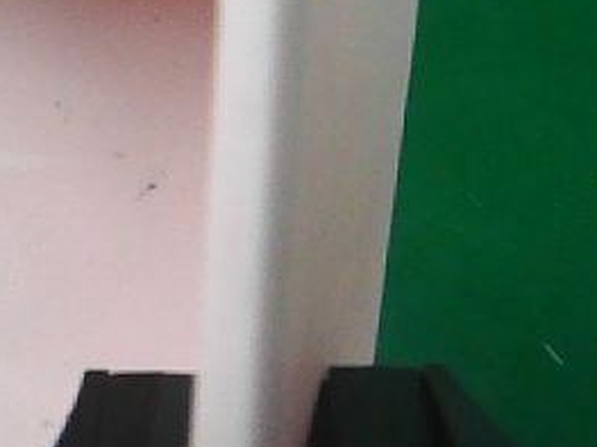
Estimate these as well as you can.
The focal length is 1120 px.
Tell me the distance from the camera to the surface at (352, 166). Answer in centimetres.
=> About 14.0 centimeters from the camera.
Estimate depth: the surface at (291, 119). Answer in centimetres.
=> Maybe 9.4 centimeters.
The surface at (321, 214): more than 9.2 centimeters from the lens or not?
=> yes
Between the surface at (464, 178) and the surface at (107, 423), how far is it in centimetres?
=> It comes to 40.7 centimeters.
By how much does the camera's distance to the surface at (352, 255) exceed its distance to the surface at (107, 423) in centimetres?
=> Around 5.6 centimeters deeper.
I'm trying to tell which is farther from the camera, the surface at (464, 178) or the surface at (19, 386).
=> Probably the surface at (464, 178).
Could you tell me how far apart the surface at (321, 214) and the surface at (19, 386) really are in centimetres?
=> That's roughly 10.0 centimeters.
